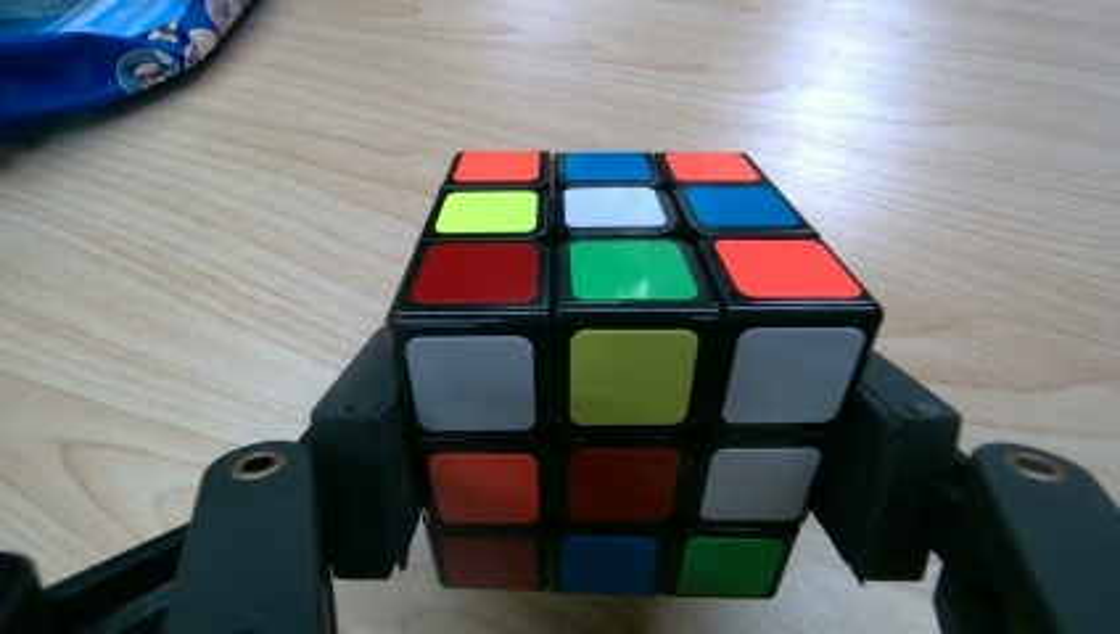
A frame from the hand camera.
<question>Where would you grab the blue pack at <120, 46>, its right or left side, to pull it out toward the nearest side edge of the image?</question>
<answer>left</answer>
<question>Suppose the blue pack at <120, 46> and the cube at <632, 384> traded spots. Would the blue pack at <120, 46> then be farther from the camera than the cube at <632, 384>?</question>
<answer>no</answer>
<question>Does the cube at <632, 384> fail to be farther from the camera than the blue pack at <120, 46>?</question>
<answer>yes</answer>
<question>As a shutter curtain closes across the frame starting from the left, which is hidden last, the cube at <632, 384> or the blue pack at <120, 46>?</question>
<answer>the cube</answer>
